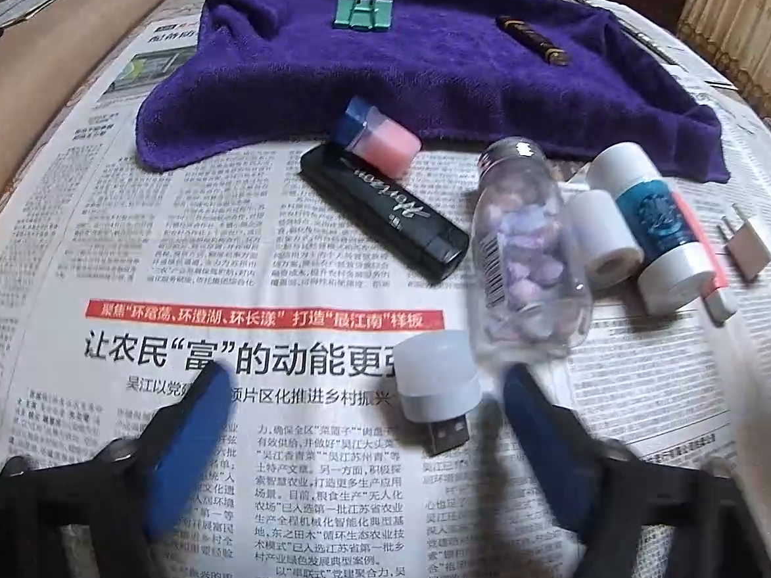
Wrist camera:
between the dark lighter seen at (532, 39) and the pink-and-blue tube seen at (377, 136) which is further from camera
The dark lighter.
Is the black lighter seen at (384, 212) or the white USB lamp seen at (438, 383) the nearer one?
The white USB lamp.
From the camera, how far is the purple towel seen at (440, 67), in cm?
Roughly 17.2 centimeters.
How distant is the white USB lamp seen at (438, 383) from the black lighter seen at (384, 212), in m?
Roughly 0.072 meters.
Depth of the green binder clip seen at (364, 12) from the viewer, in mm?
Roughly 264 millimeters.
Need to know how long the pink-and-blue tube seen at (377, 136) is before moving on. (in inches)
Roughly 1.3 inches.
